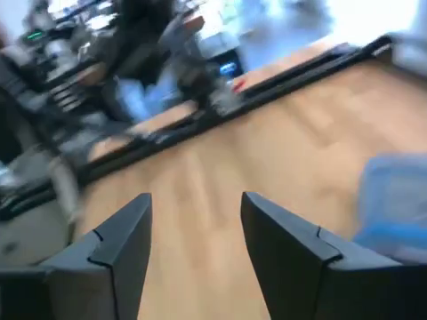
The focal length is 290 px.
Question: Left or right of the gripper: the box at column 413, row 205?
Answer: Right, judging by the image.

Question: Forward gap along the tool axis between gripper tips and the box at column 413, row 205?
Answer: 24.7 centimeters from the fingertips.

